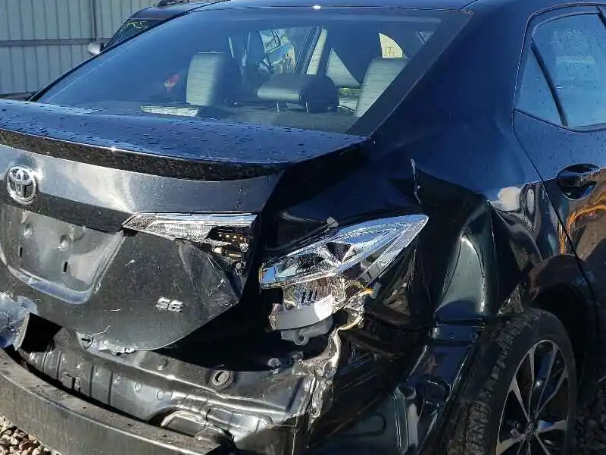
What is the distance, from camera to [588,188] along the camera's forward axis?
314cm

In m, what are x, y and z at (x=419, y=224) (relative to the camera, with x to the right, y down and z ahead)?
(0.30, -0.01, 2.43)

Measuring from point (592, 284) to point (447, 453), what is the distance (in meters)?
0.90

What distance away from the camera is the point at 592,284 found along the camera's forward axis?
316 centimetres

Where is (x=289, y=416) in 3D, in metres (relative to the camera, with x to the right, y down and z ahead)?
(-0.03, 0.45, 2.27)

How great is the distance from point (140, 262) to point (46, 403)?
1.83 ft

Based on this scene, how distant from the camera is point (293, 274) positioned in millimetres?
2265

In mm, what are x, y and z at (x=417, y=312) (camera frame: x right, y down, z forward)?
(294, 220, 2440)

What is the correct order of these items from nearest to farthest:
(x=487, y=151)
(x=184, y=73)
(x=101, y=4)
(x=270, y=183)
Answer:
(x=270, y=183) < (x=487, y=151) < (x=184, y=73) < (x=101, y=4)

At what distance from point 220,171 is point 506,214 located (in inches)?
35.9

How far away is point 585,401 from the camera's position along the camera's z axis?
3356mm

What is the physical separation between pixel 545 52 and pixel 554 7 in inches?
11.4

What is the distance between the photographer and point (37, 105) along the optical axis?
2.96 metres

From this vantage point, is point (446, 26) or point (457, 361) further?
point (446, 26)

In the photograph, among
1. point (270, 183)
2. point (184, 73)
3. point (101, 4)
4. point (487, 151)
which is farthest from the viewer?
point (101, 4)

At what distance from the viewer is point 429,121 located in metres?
2.66

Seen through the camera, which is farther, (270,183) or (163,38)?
(163,38)

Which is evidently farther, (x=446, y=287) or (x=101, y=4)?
(x=101, y=4)

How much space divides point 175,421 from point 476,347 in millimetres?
832

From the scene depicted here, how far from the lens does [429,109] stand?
2.69 metres

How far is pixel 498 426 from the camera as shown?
2.65 meters

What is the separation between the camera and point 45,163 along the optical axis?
2.56 metres

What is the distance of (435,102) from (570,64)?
0.95 metres
